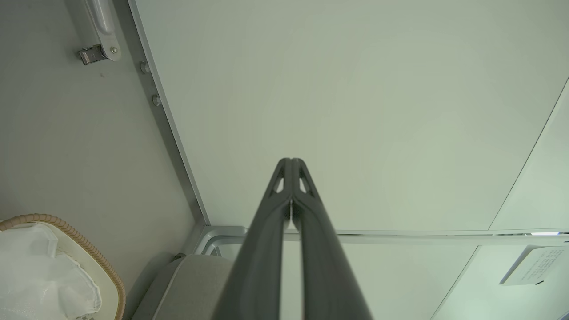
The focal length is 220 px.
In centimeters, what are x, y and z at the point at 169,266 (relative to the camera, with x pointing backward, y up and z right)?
(-64.3, -33.2, -33.8)

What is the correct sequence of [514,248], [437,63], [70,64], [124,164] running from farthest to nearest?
[514,248] → [124,164] → [437,63] → [70,64]

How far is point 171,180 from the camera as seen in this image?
758mm

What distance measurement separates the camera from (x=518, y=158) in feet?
1.946

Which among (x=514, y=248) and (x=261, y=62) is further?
(x=514, y=248)

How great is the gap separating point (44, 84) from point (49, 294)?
0.372 metres

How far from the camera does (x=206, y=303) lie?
0.532 meters

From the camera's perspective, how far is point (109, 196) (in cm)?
51.6

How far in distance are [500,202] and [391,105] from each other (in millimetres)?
530

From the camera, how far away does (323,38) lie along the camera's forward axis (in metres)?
0.500

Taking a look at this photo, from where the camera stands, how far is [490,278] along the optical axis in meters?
0.896

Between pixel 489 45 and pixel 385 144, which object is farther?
pixel 385 144

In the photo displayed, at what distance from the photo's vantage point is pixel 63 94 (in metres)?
0.410

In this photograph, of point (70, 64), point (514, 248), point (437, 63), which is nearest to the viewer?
point (70, 64)

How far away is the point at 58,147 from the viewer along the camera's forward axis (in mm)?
404

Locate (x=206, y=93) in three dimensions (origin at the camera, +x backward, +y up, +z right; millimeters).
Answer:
(-599, 167, -211)

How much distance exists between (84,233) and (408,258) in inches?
41.37

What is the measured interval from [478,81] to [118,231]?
948 mm

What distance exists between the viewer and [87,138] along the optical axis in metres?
0.463

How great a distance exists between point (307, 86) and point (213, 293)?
0.580 m

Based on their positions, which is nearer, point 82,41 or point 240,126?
point 82,41

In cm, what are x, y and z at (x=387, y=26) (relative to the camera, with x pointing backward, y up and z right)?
(-46.8, 27.8, 22.5)

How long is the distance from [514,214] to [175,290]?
42.61 inches
